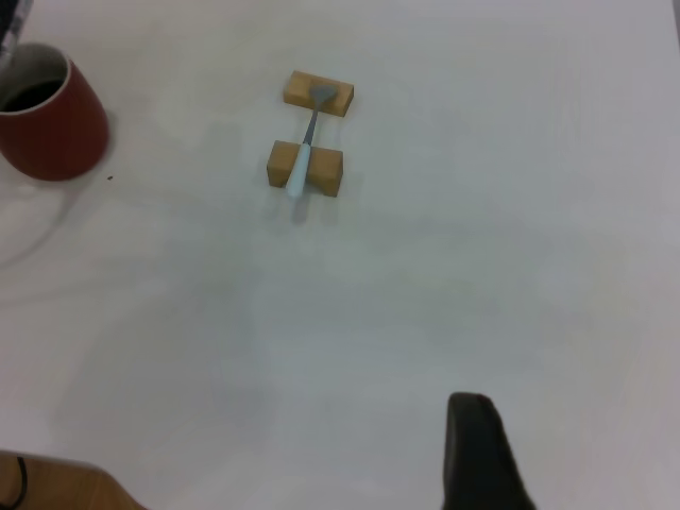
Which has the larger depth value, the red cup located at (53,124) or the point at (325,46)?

point at (325,46)

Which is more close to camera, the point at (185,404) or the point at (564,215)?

point at (185,404)

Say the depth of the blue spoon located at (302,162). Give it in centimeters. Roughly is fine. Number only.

53

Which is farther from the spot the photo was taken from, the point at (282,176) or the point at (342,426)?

point at (282,176)

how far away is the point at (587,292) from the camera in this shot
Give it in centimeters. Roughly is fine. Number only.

50

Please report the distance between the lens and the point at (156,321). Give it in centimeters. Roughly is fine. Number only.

50

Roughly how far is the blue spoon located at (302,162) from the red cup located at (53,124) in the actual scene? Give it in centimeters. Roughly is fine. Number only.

20

